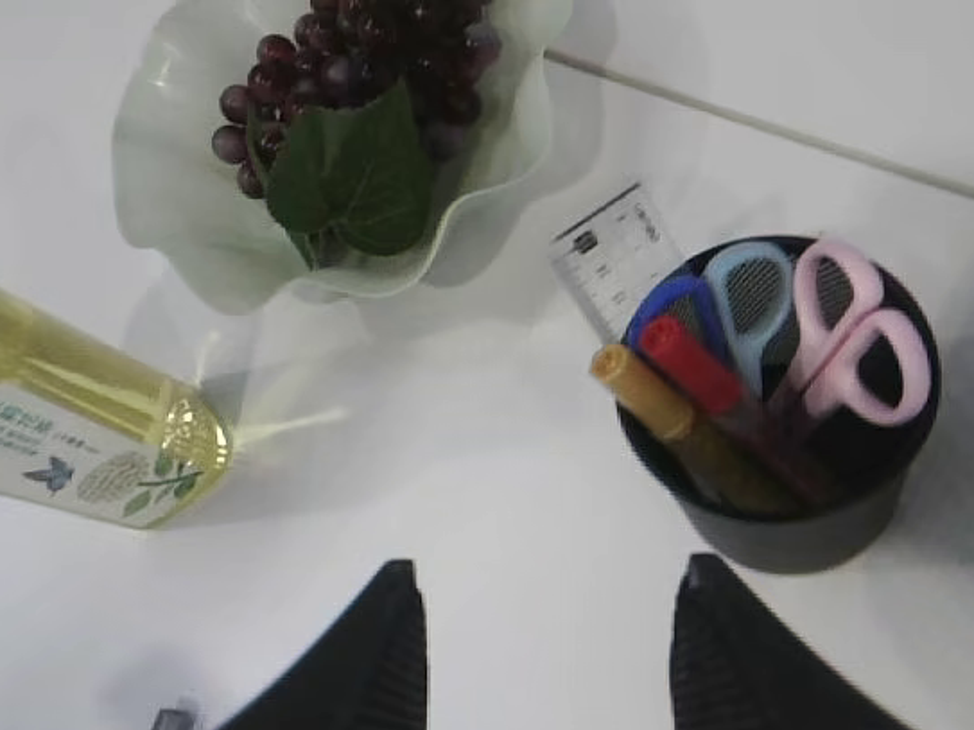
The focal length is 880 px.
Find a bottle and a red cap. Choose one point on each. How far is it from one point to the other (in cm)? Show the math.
Bottle: pixel (85, 431), depth ≈ 32.3 cm
Red cap: pixel (669, 345), depth ≈ 22.4 cm
Offset in the image plane ≈ 20.2 cm
Depth offset = 32.3 − 22.4 = 9.9 cm
Distance = √(offset in the image plane² + depth offset²) = √(20.2² + 9.9²) = 22.5 cm
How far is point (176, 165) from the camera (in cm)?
42.5
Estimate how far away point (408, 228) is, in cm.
38.0
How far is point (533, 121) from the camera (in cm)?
35.8
